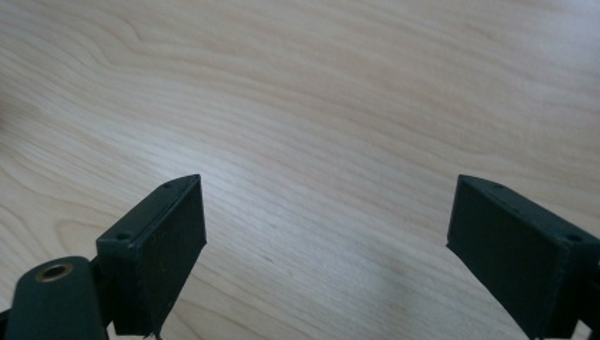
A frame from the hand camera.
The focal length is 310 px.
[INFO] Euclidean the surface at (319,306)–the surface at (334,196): 49 millimetres
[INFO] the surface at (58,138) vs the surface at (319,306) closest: The surface at (319,306)
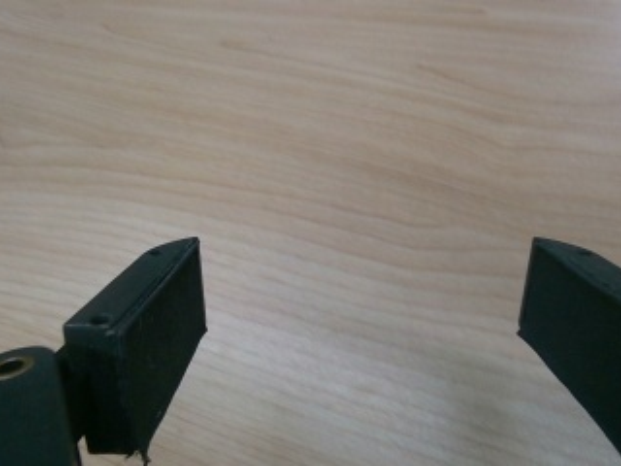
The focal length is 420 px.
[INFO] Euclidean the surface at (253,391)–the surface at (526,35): 218 millimetres
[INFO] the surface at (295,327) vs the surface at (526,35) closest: The surface at (295,327)
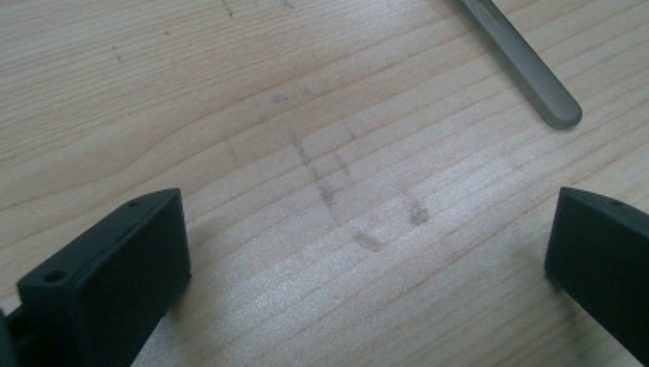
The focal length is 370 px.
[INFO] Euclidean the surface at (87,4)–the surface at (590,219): 178 millimetres
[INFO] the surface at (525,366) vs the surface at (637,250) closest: The surface at (637,250)
